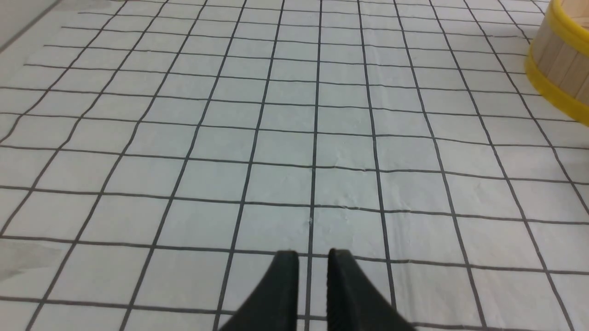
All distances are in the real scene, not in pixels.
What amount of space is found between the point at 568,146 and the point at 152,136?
335mm

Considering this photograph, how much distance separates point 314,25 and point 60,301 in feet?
1.249

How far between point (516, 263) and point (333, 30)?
32.4 centimetres

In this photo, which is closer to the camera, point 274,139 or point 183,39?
point 274,139

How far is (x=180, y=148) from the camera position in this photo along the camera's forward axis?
320mm

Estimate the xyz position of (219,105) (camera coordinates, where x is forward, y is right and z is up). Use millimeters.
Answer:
(362, -67, 57)

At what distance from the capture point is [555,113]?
371mm

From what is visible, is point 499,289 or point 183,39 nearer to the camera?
point 499,289

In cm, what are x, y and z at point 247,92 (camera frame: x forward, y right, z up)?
(37.9, -4.5, 7.1)

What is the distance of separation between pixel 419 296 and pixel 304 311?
0.066 m

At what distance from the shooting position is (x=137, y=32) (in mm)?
453

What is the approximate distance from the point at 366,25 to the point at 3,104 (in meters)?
0.375

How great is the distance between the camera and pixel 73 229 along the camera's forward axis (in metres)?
0.261

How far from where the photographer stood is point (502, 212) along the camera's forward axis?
0.285m

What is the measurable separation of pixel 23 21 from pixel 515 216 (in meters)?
0.523

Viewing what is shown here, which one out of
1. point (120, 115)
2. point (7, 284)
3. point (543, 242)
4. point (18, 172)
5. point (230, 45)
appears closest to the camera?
point (7, 284)

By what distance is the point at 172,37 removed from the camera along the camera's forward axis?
1.467 ft

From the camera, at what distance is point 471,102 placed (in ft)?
1.245

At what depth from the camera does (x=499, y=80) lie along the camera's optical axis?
0.409m

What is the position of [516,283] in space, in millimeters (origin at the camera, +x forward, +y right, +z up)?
(245, 129, -66)

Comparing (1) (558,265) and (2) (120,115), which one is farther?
(2) (120,115)

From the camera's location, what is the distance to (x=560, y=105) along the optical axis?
37.6 centimetres

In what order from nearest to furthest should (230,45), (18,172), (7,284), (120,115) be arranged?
(7,284) → (18,172) → (120,115) → (230,45)
